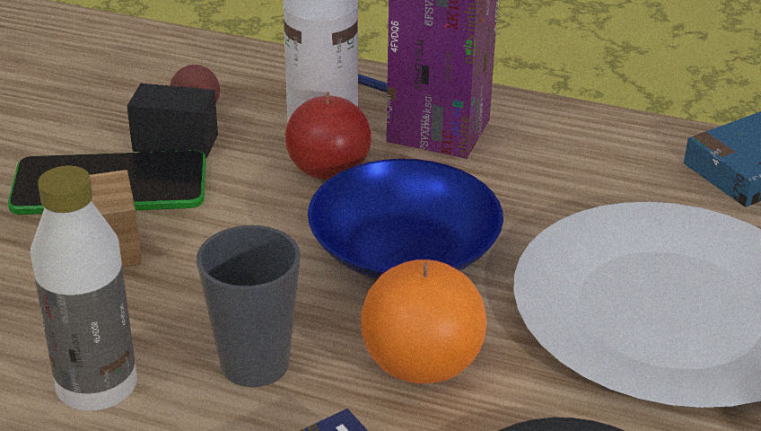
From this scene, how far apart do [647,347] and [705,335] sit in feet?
0.144

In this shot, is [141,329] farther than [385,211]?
No

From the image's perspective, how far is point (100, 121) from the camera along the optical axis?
1124mm

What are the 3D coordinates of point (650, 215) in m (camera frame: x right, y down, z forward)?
(0.205, 0.000, 1.001)

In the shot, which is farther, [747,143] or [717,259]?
[747,143]

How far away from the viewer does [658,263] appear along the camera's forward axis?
3.176 feet

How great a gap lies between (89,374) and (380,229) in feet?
0.873

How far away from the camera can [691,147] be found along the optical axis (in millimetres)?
1066

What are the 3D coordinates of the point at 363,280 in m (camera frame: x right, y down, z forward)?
(-0.012, 0.047, 0.955)

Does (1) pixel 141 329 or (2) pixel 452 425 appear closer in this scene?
(2) pixel 452 425

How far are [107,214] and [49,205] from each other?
6.59 inches

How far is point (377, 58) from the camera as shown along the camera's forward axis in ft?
8.465

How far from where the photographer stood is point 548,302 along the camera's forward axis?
0.919 metres

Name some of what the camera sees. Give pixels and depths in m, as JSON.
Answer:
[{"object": "bowl", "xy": [404, 215], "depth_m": 1.012}, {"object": "cup", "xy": [250, 310], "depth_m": 0.815}]

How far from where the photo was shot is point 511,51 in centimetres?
260.9

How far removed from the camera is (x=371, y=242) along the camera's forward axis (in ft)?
3.230

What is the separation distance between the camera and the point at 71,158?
106.4 centimetres

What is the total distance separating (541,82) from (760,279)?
1595 mm
